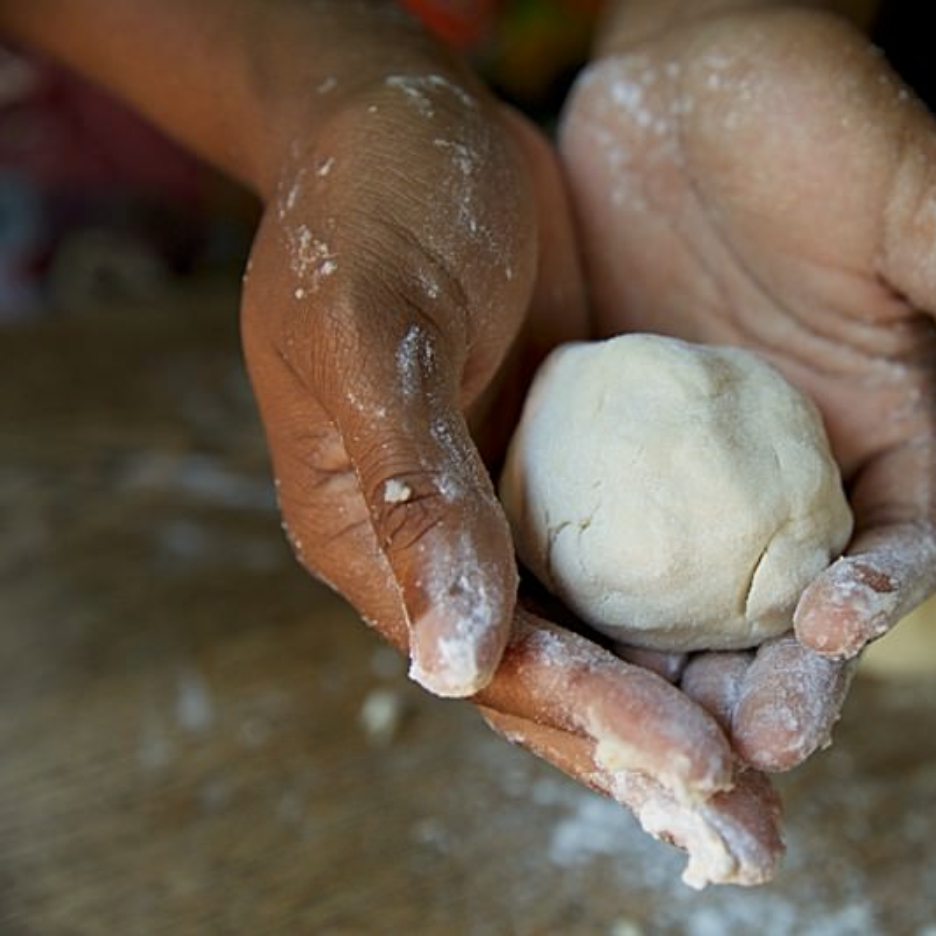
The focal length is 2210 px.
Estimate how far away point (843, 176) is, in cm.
45.3
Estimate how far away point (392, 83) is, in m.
0.436
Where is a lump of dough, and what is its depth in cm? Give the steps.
Position in the image: (673, 492)
Edge pixels: (522, 415), (824, 566)
Apparent size = √((824 - 522)² + (566 - 415)²) = 338 px
True size ≈ 6.2 cm
Depth = focal length · true size / apparent size = 2210 · 6.2 / 338 = 40.5 cm
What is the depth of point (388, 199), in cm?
39.9
